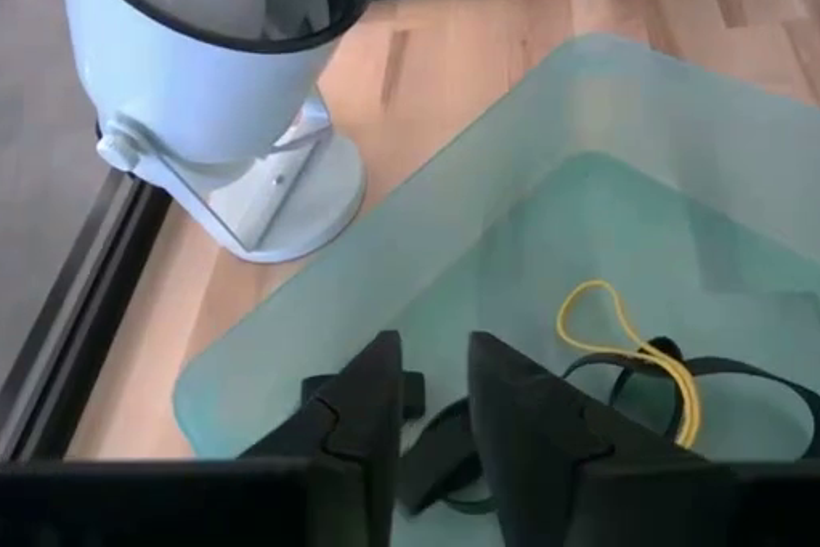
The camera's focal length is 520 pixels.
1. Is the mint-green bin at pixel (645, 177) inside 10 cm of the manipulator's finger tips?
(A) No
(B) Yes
A
